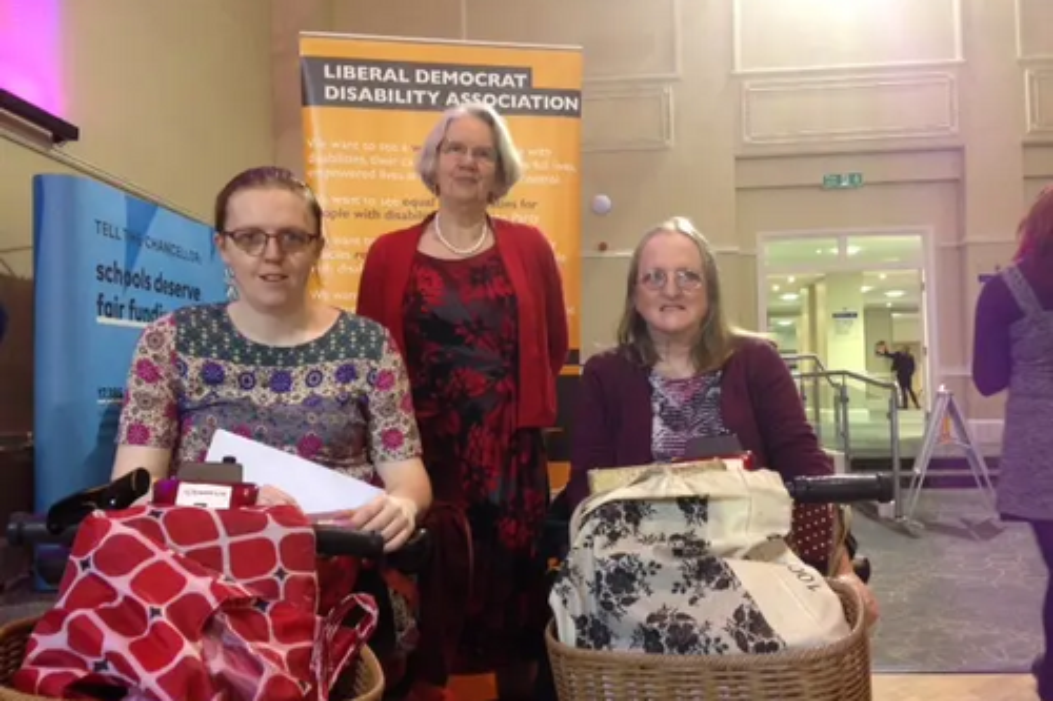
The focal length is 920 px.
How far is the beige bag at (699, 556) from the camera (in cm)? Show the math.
Edge pixels: (549, 601), (840, 601)
Real size: about 33.8 cm
Apparent size = 840 - 549 = 291 px
Depth = focal length * real size / apparent size = 920 * 33.8 / 291 = 106.9 cm
